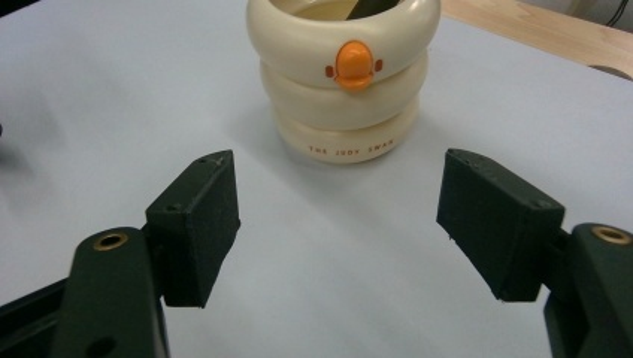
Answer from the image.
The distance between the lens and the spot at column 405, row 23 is 14.9cm.
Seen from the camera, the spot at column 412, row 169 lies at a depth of 21.6cm.
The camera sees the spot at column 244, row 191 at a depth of 21.7cm.
